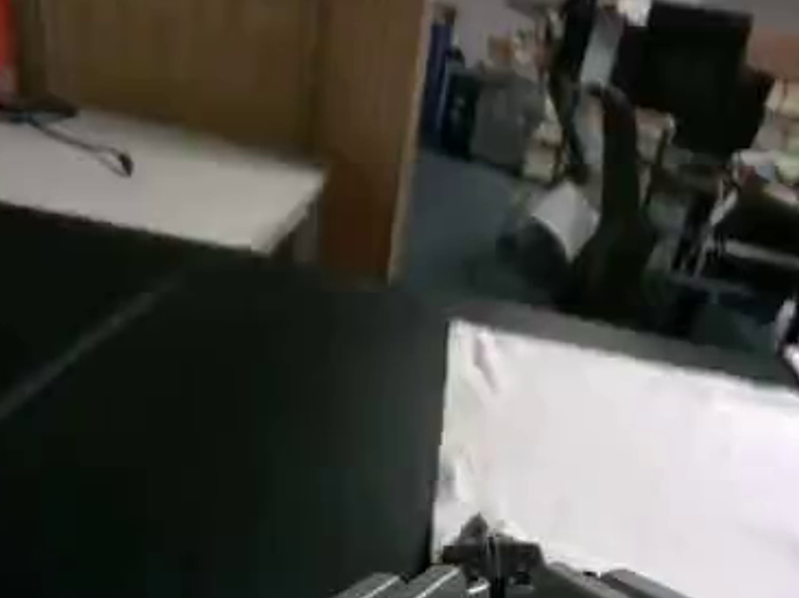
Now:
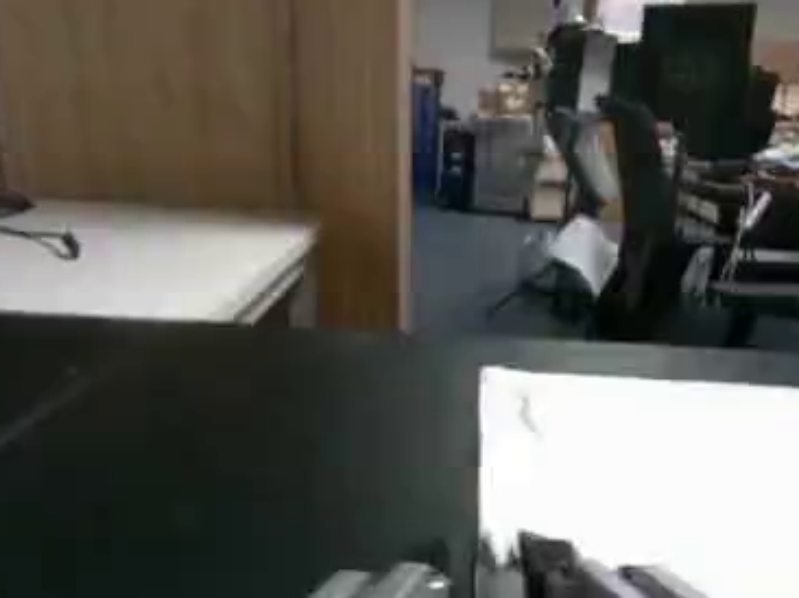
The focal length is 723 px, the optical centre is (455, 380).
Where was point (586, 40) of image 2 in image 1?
[596, 17]
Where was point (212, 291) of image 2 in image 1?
[245, 222]
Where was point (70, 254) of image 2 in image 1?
[124, 171]
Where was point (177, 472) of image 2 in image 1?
[239, 357]
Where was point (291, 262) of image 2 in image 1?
[303, 203]
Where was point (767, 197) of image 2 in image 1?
[733, 198]
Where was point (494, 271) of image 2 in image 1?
[480, 223]
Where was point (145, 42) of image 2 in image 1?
out of view
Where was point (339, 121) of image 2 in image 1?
[359, 80]
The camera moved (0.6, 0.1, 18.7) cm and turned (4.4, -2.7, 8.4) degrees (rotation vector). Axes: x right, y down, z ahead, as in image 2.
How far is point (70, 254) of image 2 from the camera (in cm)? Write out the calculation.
Match in image 1: (124, 171)
Lens distortion: small
Corrected for the turn = (124, 171) rotated by (-4.4, 2.7, -8.4) degrees = (147, 279)
Disparity in x = 147 − 70 = 77 px
Pixels from centre = 147 − 455 = -308 px
Depth = (focal length × move right − pixels from centre × move ahead) / disparity = (723 × 0.6 − (-308) × 18.7) / 77 = (433.8 − (-5759.6)) / 77 = 6193.4 / 77 = 80.4 cm
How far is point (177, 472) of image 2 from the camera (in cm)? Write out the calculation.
Match in image 1: (239, 357)
Lens distortion: small
Corrected for the turn = (239, 357) rotated by (-4.4, 2.7, -8.4) degrees = (278, 441)
Disparity in x = 278 − 177 = 101 px
Pixels from centre = 278 − 455 = -177 px
Depth = (focal length × move right − pixels from centre × move ahead) / disparity = (723 × 0.6 − (-177) × 18.7) / 101 = (433.8 − (-3309.9)) / 101 = 3743.7 / 101 = 37.1 cm
